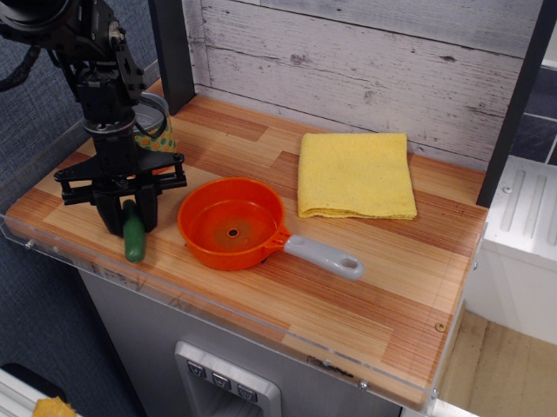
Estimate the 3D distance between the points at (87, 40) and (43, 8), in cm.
4.5
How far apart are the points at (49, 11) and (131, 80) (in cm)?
11.2
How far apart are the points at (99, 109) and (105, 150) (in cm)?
3.5
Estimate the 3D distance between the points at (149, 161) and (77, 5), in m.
0.167
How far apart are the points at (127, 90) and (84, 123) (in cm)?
4.4
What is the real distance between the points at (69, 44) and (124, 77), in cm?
5.0
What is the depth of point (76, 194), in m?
0.434
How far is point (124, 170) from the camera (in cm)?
42.5
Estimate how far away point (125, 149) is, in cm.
41.3
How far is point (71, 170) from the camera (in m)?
0.428
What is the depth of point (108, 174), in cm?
42.3
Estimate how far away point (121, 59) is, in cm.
36.6
